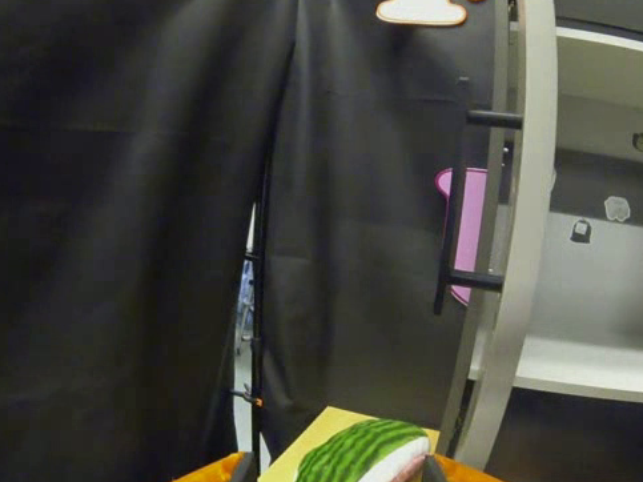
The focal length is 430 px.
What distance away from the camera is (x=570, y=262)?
603 millimetres

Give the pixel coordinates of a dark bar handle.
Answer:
[458,204]

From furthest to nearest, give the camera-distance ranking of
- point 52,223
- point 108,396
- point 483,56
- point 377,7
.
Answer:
point 377,7 > point 483,56 > point 108,396 > point 52,223

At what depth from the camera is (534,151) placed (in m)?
0.159

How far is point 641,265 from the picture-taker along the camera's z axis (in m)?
0.545

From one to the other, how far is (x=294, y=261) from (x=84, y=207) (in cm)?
43.5

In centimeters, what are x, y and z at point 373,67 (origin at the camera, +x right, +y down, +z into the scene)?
(9.8, -39.6, 78.4)

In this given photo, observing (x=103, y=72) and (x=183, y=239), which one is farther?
(x=183, y=239)

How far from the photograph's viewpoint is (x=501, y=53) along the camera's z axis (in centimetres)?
37.5

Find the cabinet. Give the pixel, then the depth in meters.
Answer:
[642,231], 0.543 meters

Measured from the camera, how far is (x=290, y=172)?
807 mm

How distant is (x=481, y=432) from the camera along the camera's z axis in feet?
0.567

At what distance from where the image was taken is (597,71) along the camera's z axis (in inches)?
17.74

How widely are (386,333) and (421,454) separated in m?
0.308

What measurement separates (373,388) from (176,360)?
42.3 centimetres

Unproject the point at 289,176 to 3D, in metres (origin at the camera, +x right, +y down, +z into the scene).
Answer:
(-0.062, -0.141, 0.807)

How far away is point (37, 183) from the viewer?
414mm

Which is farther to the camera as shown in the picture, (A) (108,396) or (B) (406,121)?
(B) (406,121)

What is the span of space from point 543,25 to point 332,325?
30.84 inches
